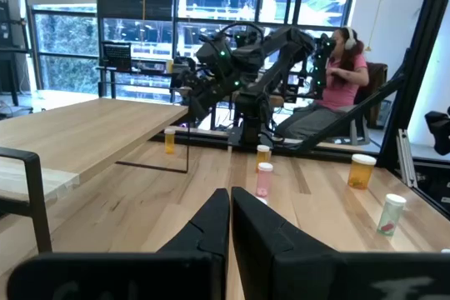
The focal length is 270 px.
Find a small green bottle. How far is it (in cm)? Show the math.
Position in the image: (394, 205)
Edge pixels: (384, 234), (397, 195)
Span in the image = √((397 - 384)² + (234 - 195)²) = 41 px
Actual span ≈ 6.4 cm
Distance from the camera = focal length × actual span / span in the image = 270 × 6.4 / 41 = 42.1 cm
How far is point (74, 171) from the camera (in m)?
0.226
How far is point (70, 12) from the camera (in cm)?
396.8
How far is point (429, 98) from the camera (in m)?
3.317
